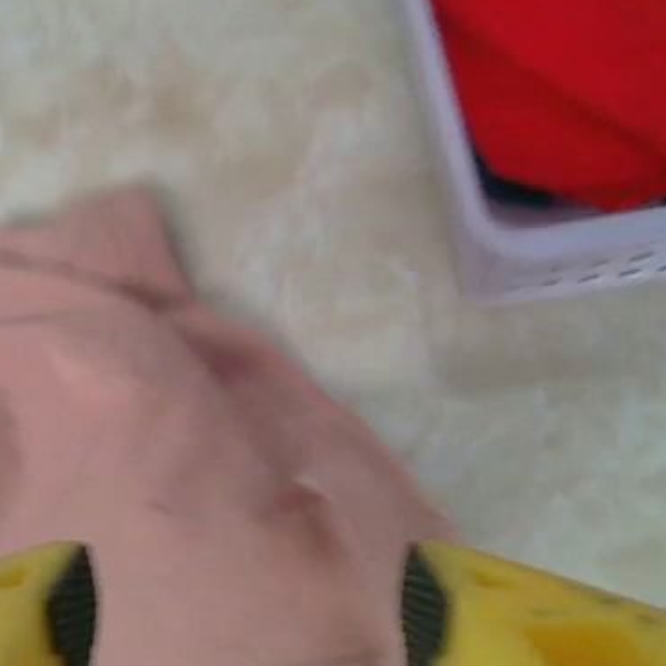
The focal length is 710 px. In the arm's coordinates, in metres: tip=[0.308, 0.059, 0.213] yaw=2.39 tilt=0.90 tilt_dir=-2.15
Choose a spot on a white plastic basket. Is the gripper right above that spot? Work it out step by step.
White plastic basket: at (516, 254)
Going straight down, the gripper lands at: (351, 613)
Error right in the picture ≈ 0.063 m
Error up in the picture ≈ 0.101 m
Picture right, in the arm's axes = (cos(yaw), sin(yaw)) = (cos(2.39), sin(2.39)) = (-0.731, 0.683)
Picture up, in the arm's axes = (-sin(yaw), cos(yaw)) = (-0.683, -0.731)
Move = error right × picture right + error up × picture up = 0.063 × (-0.731, 0.683) + 0.101 × (-0.683, -0.731) = (-0.115, -0.031) m
Goal = tip + move = (0.308, 0.059) + (-0.115, -0.031) = (0.193, 0.028) m
Length of the move = √((-0.115)² + (-0.031)²) = 0.119 m
Lined up (within 0.02 m)? 0.119 ≥ 0.02, so no
